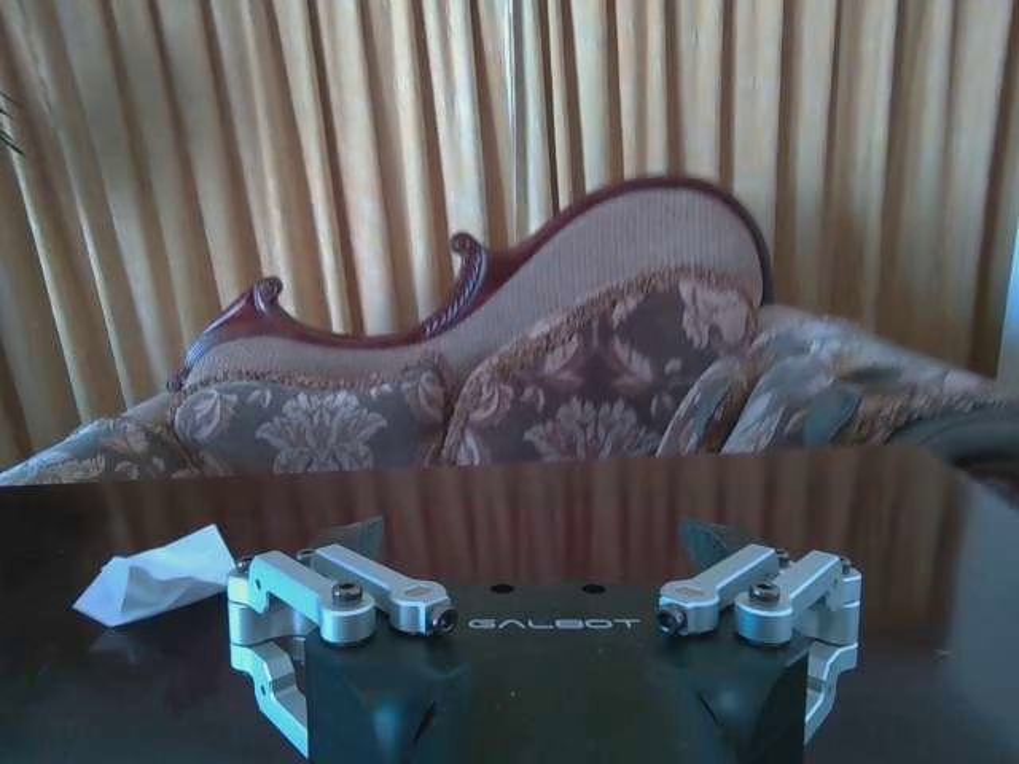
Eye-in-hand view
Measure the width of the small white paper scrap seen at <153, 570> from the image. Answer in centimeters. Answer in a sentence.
Side to side, the width of the small white paper scrap seen at <153, 570> is about 3.9 centimeters.
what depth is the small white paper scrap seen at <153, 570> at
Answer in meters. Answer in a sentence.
From the viewpoint of this photo, the small white paper scrap seen at <153, 570> is 0.382 meters away.
